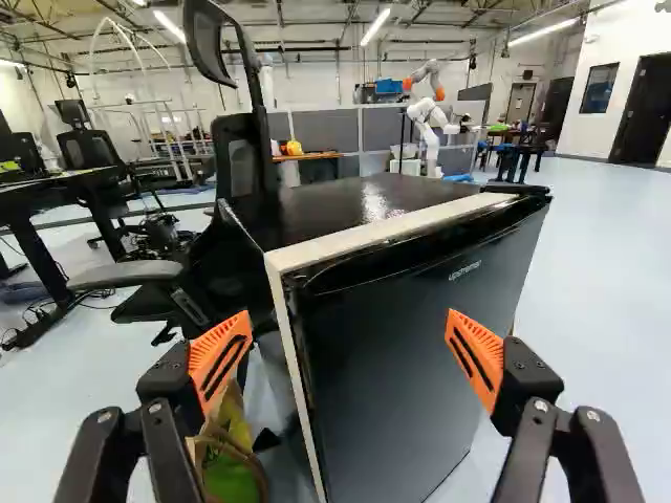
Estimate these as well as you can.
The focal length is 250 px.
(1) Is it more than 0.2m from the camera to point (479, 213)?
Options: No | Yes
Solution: Yes
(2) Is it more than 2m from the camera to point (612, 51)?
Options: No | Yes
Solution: Yes
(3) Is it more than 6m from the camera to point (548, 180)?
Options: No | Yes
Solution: No
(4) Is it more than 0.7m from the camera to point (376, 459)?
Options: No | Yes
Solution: No
